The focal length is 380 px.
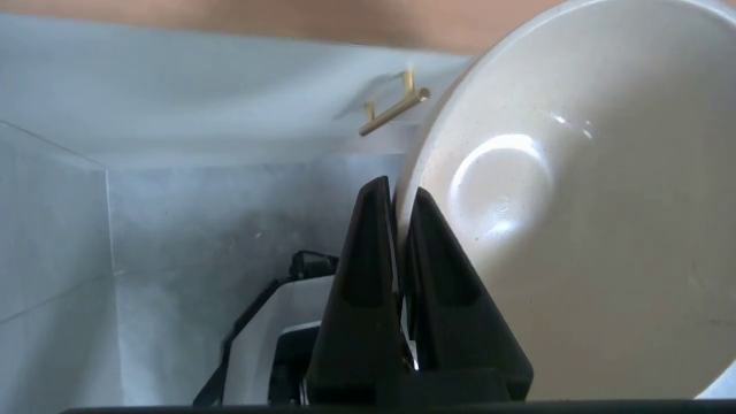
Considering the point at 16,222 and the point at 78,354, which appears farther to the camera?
the point at 78,354

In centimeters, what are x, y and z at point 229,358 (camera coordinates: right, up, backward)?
(-25.6, -27.5, -69.9)

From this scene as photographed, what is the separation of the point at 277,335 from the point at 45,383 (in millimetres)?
339

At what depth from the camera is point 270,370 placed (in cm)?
70.5

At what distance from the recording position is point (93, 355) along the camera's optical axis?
66.8 centimetres

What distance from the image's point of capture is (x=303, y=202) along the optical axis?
3.134 feet

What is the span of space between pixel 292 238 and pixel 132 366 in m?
0.456

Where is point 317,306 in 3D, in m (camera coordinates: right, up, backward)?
(-0.094, -0.186, -0.734)

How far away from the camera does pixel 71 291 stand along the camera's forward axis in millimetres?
591

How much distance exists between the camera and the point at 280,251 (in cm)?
94.0

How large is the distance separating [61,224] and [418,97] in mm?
580

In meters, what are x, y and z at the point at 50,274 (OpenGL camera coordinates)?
(-0.445, -0.088, -0.521)

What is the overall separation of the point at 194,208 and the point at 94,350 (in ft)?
1.093

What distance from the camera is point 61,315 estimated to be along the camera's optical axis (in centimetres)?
55.2

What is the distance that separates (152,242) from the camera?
826 millimetres

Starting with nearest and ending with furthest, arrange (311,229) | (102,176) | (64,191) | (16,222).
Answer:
1. (16,222)
2. (64,191)
3. (102,176)
4. (311,229)

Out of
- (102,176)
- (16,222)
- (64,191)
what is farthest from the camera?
(102,176)

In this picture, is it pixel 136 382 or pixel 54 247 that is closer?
pixel 54 247

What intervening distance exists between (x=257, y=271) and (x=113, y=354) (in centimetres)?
33.8

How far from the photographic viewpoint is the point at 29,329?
18.15 inches

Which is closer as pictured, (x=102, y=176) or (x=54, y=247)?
(x=54, y=247)

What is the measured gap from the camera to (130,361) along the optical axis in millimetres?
832

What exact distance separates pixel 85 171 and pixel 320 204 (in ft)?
1.625
